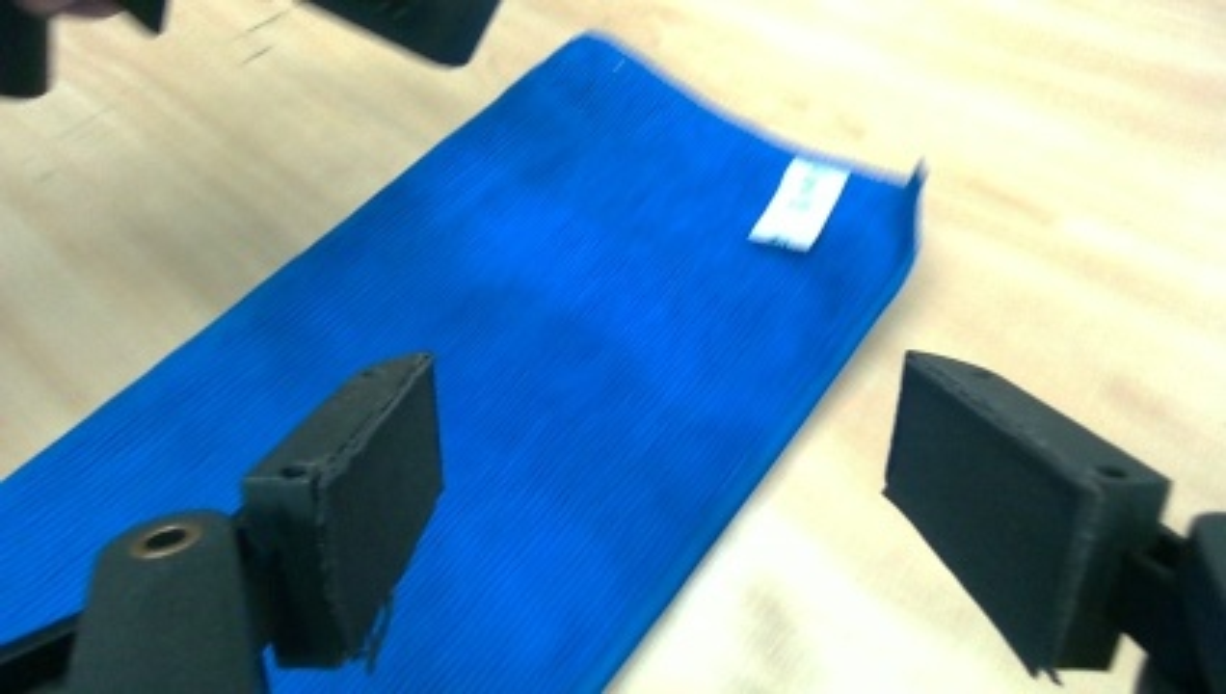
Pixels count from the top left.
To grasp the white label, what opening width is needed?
1.9 cm
